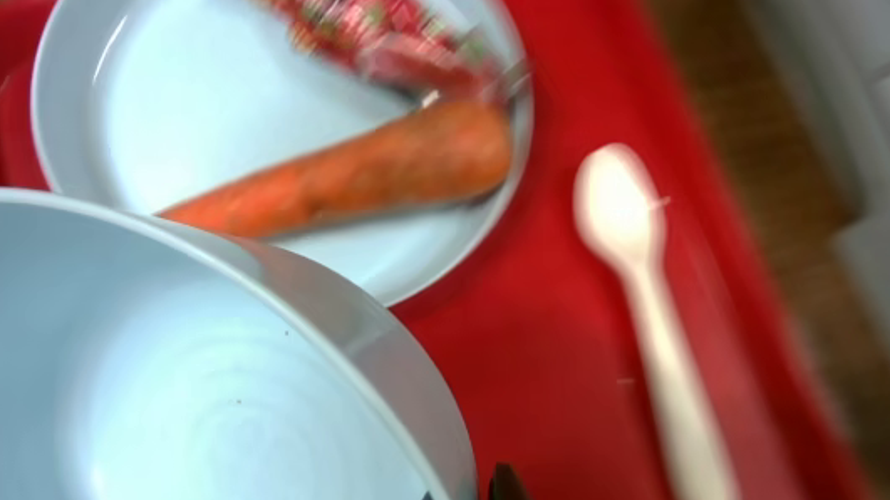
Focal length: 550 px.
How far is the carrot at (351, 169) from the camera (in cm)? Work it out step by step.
Actual size ≈ 12.2 cm
Endpoints: (189, 200), (510, 139)
Size in pixels = sqrt((510 - 189)^2 + (200 - 139)^2) = 327 px
Depth = focal length * actual size / size in pixels = 550 * 12.2 / 327 = 20.5 cm
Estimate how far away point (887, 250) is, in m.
0.232
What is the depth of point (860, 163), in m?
0.232
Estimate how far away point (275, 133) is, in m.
0.235
